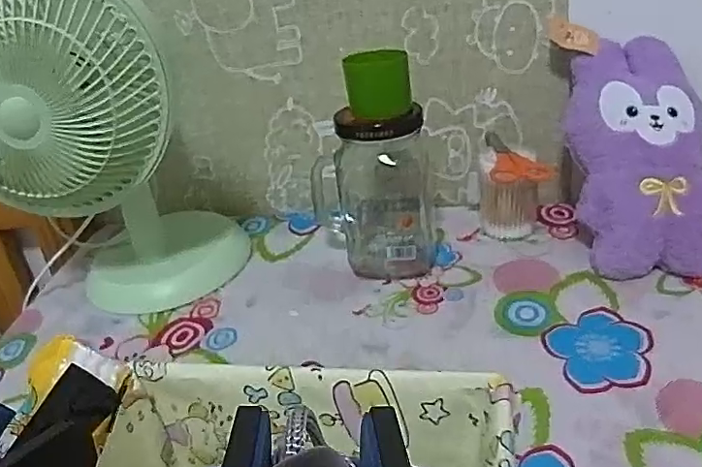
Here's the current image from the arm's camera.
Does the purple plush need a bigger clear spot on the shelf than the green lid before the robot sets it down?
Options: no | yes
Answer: yes
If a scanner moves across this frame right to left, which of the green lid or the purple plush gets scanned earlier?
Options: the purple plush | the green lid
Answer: the purple plush
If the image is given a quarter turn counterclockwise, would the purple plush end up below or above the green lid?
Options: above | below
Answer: above
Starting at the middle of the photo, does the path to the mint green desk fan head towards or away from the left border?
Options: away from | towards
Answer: towards
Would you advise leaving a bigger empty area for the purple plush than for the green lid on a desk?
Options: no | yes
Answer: yes
